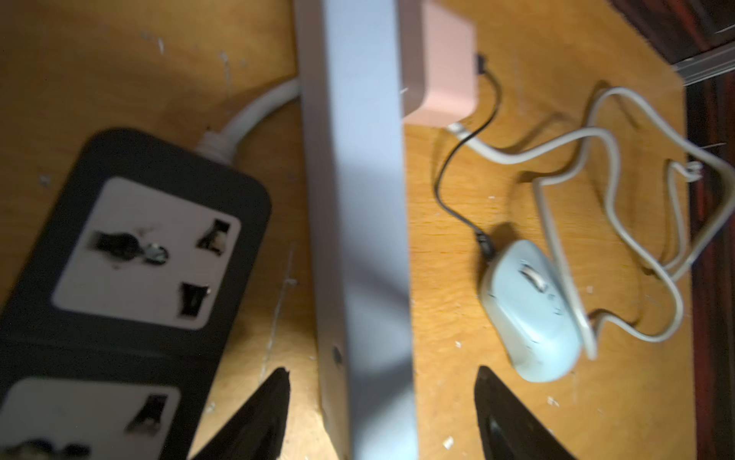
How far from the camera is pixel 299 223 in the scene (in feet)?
0.407

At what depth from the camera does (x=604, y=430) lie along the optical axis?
274 mm

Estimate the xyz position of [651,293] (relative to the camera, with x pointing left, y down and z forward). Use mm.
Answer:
(-373, 77, 349)

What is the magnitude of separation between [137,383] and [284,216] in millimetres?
71

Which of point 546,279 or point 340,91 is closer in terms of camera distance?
point 340,91

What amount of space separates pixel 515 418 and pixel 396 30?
122 millimetres

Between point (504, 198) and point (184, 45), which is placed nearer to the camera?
point (184, 45)

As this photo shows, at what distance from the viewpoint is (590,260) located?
26.6 cm

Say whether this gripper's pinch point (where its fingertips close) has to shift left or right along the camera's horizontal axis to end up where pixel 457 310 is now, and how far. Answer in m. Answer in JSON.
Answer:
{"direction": "right", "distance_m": 0.054}

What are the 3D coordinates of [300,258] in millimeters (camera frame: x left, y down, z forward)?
(37, 12, 124)

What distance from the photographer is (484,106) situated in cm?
19.2

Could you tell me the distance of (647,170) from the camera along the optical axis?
35.3 cm

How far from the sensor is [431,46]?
0.109m

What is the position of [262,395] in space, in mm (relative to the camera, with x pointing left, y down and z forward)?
(36, 47, 80)

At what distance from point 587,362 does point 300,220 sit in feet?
1.022

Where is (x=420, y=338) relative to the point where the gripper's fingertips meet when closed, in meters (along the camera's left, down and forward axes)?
(-0.027, 0.010, 0.064)

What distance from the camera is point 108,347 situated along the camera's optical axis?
0.228ft

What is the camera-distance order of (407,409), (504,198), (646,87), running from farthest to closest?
(646,87) > (504,198) > (407,409)

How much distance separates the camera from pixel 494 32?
201 millimetres

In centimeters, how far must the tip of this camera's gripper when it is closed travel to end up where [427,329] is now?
7.4

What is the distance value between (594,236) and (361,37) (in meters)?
0.306

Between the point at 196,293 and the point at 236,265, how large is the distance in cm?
1.3

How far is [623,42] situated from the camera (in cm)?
32.7

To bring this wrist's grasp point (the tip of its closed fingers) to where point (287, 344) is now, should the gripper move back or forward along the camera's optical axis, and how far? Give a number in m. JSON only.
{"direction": "forward", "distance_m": 0.025}

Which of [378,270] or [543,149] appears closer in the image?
[378,270]

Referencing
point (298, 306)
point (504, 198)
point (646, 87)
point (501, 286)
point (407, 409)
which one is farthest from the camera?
point (646, 87)

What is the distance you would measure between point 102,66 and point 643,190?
517mm
